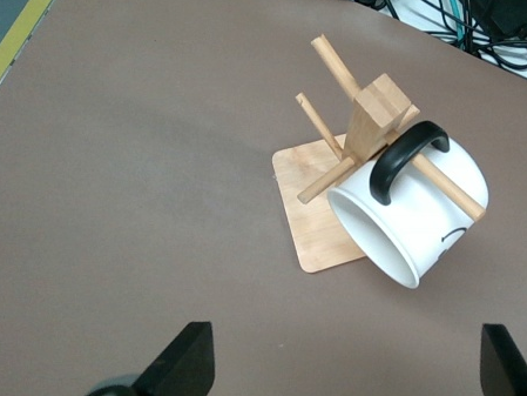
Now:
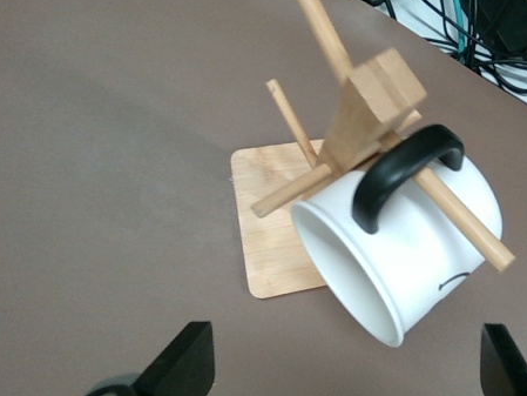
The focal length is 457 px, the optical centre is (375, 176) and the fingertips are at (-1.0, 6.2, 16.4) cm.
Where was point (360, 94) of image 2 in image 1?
[365, 109]
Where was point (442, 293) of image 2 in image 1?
[446, 244]
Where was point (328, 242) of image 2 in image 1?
[357, 216]
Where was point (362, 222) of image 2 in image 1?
[378, 198]
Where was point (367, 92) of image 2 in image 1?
[369, 107]
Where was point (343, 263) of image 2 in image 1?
[369, 230]
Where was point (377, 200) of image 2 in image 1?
[386, 181]
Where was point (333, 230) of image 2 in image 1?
[360, 206]
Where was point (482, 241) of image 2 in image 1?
[464, 203]
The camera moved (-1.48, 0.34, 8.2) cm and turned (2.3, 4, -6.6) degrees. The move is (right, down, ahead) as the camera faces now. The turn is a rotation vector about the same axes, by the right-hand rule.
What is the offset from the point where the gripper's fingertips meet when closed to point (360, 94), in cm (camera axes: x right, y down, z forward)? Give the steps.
Match in image 1: (365, 109)
Lens distortion: small
Corrected for the turn = (365, 109) rotated by (-2.3, -4, 6.6) degrees = (340, 125)
Disparity in y = 125 − 94 = 31 px
Pixels from centre = 125 − 176 = -51 px
Depth = (focal length × move down − pixels from centre × move ahead) / disparity = (457 × 0.34 − (-51) × 8.2) / 31 = (155.38 − (-418.2)) / 31 = 573.58 / 31 = 18.5 cm
Right of the camera = (x − centre x) × depth / focal length = (360 − 375) × 18.5 / 457 = -0.6 cm
Down from the camera = (y − centre y) × depth / focal length = (94 − 176) × 18.5 / 457 = -3.3 cm
From the fingertips = (right, down, depth) − fingertips = (-0.6, -3.3, 18.5) − (-1.0, 6.2, 16.4) = (0.4, -9.5, 2.1) cm
Between the fingers? no
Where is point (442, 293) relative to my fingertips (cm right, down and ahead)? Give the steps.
Match in image 1: (446, 244)
Lens distortion: small
Corrected for the turn = (446, 244) rotated by (-2.3, -4, 6.6) degrees = (405, 268)
Disparity in x = 405 − 442 = -37 px
Pixels from centre = 405 − 375 = 30 px
Depth = (focal length × move right − pixels from centre × move ahead) / disparity = (457 × (-1.48) − 30 × 8.2) / (-37) = (-676.36 − 246) / (-37) = -922.36 / (-37) = 24.9 cm
Right of the camera = (x − centre x) × depth / focal length = (442 − 375) × 24.9 / 457 = 3.7 cm
Down from the camera = (y − centre y) × depth / focal length = (293 − 176) × 24.9 / 457 = 6.4 cm
From the fingertips = (right, down, depth) − fingertips = (3.7, 6.4, 24.9) − (-1.0, 6.2, 16.4) = (4.7, 0.2, 8.5) cm
Between the fingers? no
